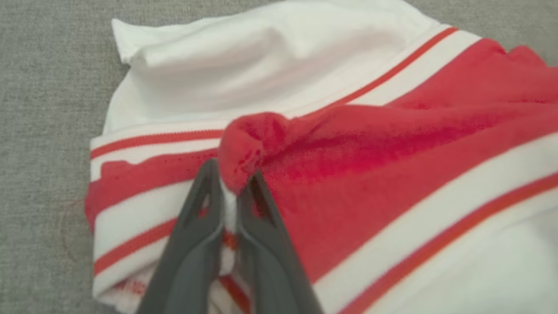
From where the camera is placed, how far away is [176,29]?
6.08 inches

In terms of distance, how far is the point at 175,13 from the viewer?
0.541ft

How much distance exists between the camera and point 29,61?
13.6 cm

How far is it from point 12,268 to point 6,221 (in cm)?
1.6

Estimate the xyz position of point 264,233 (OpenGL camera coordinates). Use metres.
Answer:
(-0.003, -0.017, -0.081)

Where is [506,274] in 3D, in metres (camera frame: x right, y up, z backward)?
(0.060, -0.031, -0.107)

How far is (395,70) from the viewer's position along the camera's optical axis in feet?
0.525

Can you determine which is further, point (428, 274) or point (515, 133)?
point (515, 133)

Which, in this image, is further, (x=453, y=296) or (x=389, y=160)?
(x=389, y=160)

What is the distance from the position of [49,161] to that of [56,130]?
0.013 metres

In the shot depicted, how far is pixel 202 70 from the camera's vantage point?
12.3 cm

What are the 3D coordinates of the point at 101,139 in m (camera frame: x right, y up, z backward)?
(-0.061, 0.006, -0.119)

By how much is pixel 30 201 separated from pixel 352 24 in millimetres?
132

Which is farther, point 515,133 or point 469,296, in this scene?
point 515,133

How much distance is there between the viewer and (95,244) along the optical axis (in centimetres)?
10.3

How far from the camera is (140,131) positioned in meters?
0.123

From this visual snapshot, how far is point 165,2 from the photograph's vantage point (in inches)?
6.60

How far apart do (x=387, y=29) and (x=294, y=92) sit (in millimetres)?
48

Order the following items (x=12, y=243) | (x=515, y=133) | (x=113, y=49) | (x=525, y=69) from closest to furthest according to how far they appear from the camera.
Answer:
(x=12, y=243), (x=515, y=133), (x=113, y=49), (x=525, y=69)

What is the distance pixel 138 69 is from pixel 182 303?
8.2cm

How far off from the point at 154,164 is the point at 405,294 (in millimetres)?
81

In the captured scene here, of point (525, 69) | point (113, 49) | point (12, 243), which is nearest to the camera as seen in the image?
point (12, 243)

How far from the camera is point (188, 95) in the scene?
0.127 meters
